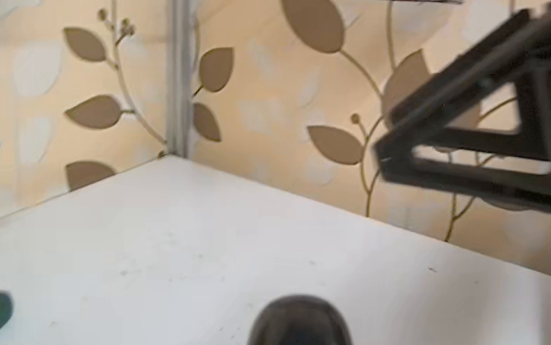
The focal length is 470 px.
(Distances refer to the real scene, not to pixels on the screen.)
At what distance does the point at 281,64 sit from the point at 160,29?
232 mm

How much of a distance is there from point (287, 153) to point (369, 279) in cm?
33.5

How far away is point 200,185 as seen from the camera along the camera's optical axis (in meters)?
0.787

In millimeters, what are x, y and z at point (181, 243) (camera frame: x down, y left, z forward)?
(87, 121, 616)

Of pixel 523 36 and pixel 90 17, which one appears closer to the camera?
pixel 523 36

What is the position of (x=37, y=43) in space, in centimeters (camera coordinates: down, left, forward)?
(-16.6, 32.5, 66.4)

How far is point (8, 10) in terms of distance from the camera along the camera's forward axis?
2.033ft

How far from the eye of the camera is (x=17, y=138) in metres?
0.669

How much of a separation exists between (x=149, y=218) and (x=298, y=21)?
38.1cm

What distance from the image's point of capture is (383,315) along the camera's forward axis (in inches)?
20.05

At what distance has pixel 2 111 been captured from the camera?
25.26 inches

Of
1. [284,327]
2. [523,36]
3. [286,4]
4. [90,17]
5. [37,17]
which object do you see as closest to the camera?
[284,327]

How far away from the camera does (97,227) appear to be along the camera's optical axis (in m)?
0.635

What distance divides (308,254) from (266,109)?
0.325m

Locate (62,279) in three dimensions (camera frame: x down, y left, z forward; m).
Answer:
(0.110, 0.233, 0.529)

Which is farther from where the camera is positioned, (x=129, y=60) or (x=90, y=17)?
(x=129, y=60)

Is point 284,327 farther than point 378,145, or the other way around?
point 378,145

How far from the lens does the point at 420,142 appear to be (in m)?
0.167

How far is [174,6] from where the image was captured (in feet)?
2.818

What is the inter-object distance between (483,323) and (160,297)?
0.359 m

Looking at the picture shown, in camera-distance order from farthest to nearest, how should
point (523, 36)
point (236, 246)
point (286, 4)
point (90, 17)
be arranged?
point (286, 4)
point (90, 17)
point (236, 246)
point (523, 36)

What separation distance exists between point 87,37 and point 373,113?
0.458 m

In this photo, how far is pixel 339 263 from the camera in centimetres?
59.8
